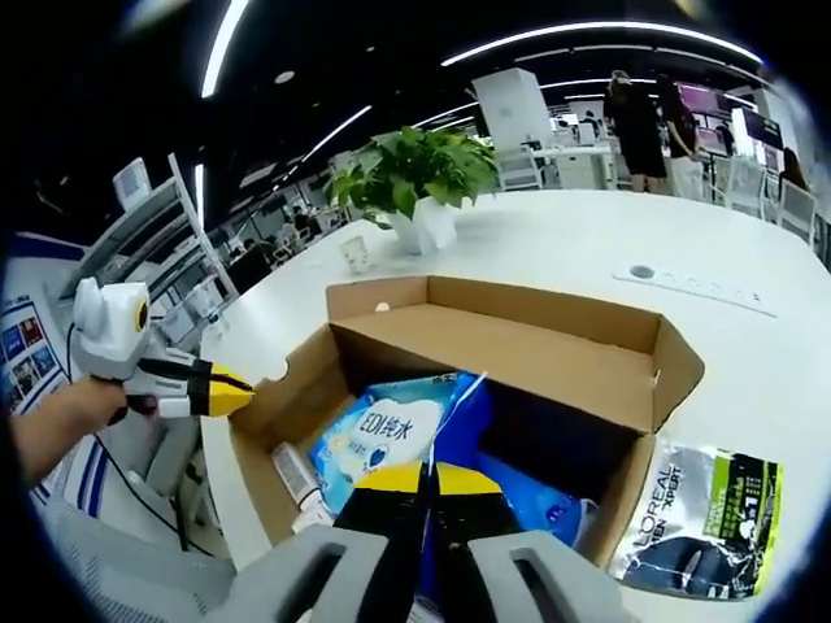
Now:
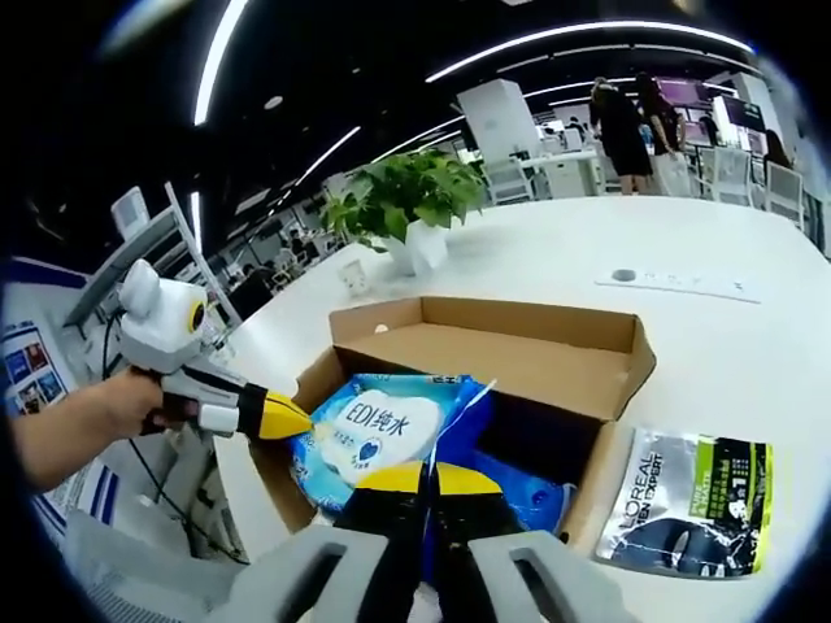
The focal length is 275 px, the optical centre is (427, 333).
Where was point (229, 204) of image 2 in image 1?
[234, 175]
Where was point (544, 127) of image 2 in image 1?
[558, 120]
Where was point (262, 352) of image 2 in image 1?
[257, 327]
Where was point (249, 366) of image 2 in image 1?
[243, 341]
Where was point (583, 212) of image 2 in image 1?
[596, 204]
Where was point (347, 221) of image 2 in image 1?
[352, 195]
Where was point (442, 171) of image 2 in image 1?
[456, 149]
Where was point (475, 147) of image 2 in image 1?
[487, 133]
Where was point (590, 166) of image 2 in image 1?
[602, 162]
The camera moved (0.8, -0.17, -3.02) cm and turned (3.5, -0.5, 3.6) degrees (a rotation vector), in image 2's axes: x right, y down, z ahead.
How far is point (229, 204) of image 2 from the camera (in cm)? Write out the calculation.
Same point in image 1: (234, 175)
Lens distortion: too large to triangulate
Estimated depth ~ 389.4 cm
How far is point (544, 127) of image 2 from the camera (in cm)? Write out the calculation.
Same point in image 1: (558, 120)
Lens distortion: too large to triangulate
Estimated depth ~ 418.2 cm
